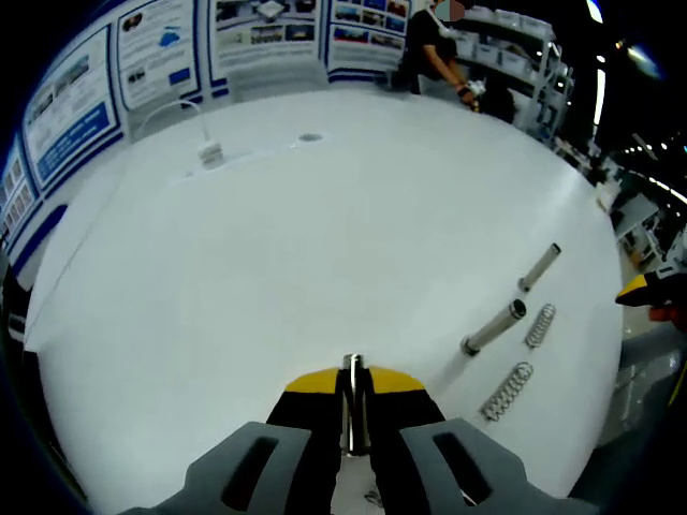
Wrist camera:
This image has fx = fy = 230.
larger camera distance the point at [373, 131] or the pin located at [352, 425]: the point at [373, 131]
the point at [439, 91] distance from lens: 41.4 in
the point at [310, 261] to the point at [274, 313] depth separation: 1.2 in
range to the point at [446, 165]: 12.9 in
the point at [231, 365] vs the point at [294, 391] nearer camera: the point at [294, 391]
